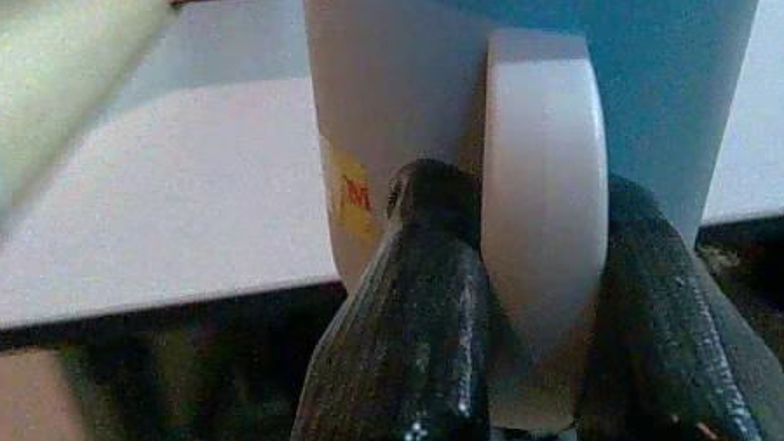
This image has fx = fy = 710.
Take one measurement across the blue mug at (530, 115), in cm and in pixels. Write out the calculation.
Physical size ≈ 7.1 cm
Opposite edges: (309, 43), (710, 174)
Apparent size = √((710 − 309)² + (174 − 43)²) = 422 px
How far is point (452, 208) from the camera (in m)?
0.080
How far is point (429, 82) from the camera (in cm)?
9.4
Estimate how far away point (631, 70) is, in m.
0.093
